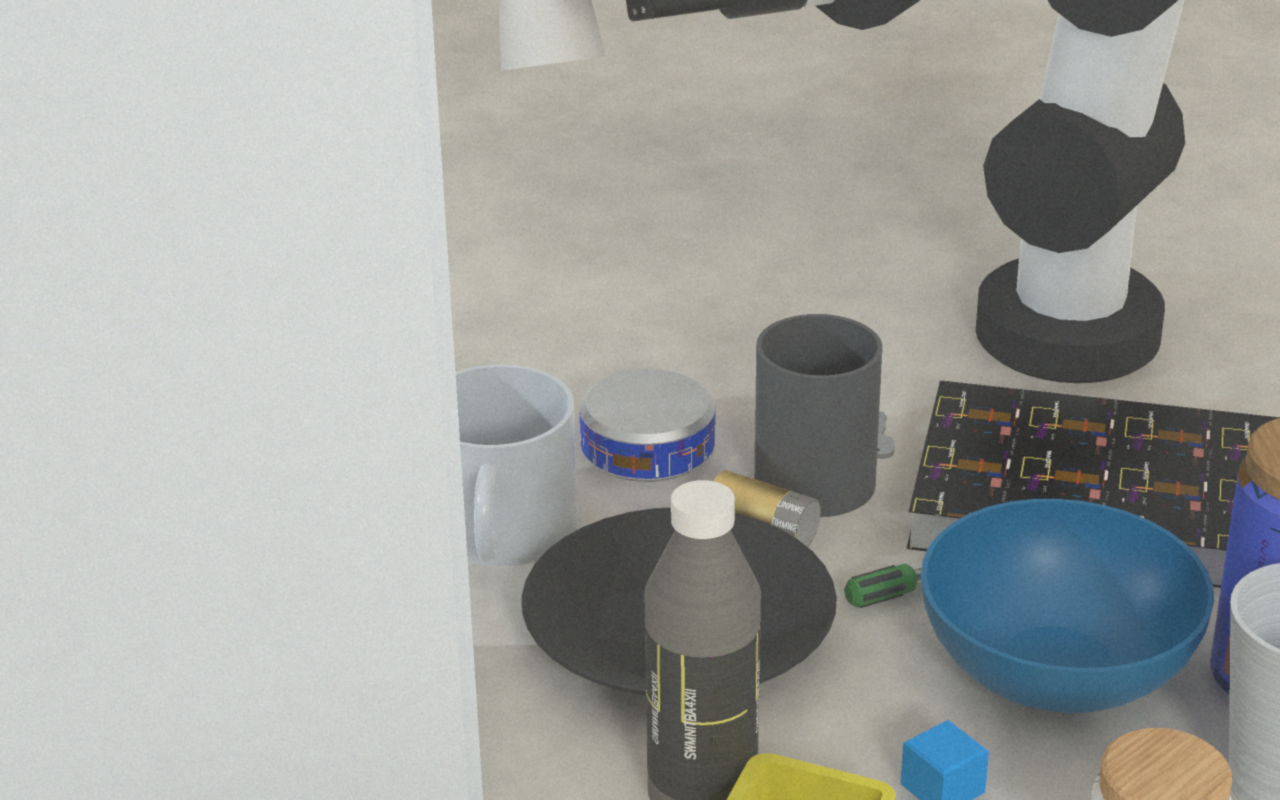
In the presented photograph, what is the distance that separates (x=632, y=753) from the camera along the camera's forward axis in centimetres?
122.1

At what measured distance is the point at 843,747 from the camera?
1.223 metres

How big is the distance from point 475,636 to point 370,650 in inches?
8.48

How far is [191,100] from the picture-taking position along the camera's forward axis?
93.9 cm

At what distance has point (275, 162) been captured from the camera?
3.142 feet

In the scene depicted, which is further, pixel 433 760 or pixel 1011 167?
pixel 1011 167

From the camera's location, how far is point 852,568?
135.7 cm

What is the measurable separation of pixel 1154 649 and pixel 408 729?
42.0 cm

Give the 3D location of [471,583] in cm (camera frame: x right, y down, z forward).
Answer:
(-9.8, 10.7, 135.0)

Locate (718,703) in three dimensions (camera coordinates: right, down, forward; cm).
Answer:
(3.8, 14.8, 113.1)

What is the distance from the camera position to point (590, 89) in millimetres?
1931

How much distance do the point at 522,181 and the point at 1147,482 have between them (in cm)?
60.6

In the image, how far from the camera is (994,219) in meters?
1.725

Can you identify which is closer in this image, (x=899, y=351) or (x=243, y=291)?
(x=243, y=291)

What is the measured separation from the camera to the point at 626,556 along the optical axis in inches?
53.21

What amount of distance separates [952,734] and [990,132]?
780 millimetres

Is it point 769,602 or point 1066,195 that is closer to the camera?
point 769,602
